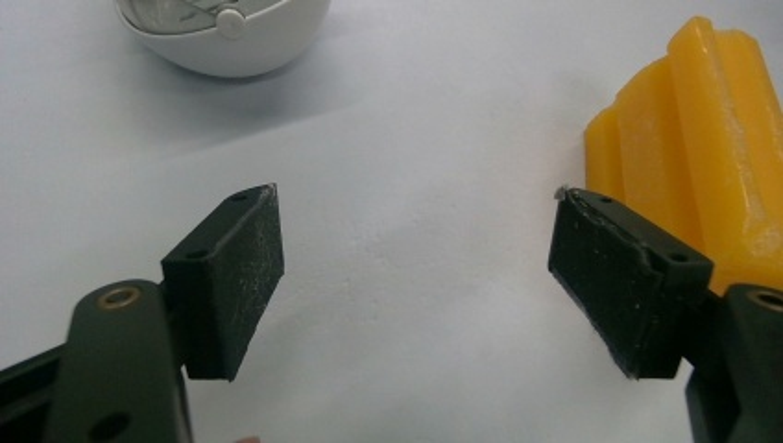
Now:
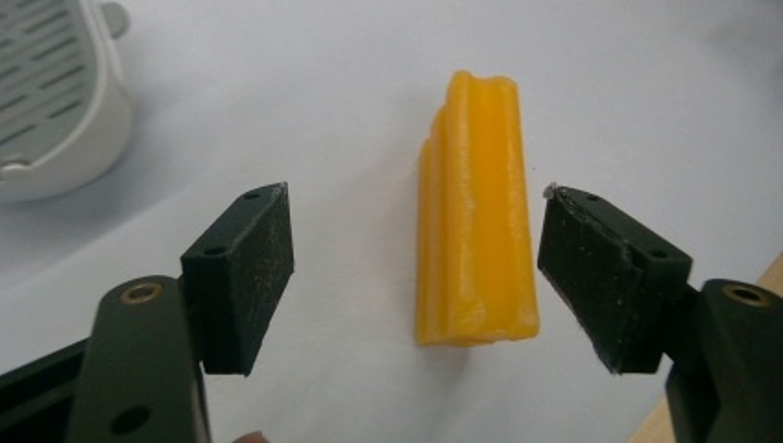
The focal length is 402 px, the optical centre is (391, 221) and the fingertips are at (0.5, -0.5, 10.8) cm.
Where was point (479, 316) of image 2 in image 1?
[773, 239]
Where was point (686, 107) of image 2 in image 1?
out of view
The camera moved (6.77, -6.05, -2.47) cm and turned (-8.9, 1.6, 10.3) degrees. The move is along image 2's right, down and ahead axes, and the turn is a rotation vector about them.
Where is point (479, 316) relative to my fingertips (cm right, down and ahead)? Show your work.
Match in image 1: (773, 239)
Lens distortion: small
Corrected for the turn = (773, 239) rotated by (8.9, -1.6, -10.3) degrees = (750, 110)
Shift in x = 750 - 479 = 271 px
Pixels from centre = 750 - 391 = 359 px
Depth = (focal length × move right - pixels from centre × move ahead) / shift = (402 × 6.77 - 359 × (-2.47)) / 271 = (2721.54 - (-886.73)) / 271 = 3608.27 / 271 = 13.3 cm
Right of the camera = (x - centre x) × depth / focal length = (479 - 391) × 13.3 / 402 = 2.9 cm
Down from the camera = (y - centre y) × depth / focal length = (316 - 221) × 13.3 / 402 = 3.1 cm
Offset = (right, down, depth) - fingertips = (2.9, 3.1, 13.3) - (0.5, -0.5, 10.8) = (2.4, 3.6, 2.5) cm
Between the fingers? no
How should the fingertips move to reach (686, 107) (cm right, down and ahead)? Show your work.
Match in image 1: out of view, so can't triangulate
Depth ≈ 27.1 cm
Right of the camera ≈ 20.1 cm
Down from the camera ≈ -7.8 cm
Offset = (right, down, depth) - fingertips = (20.1, -7.8, 27.1) - (0.5, -0.5, 10.8) = (19.6, -7.3, 16.3) cm
Between the fingers? no
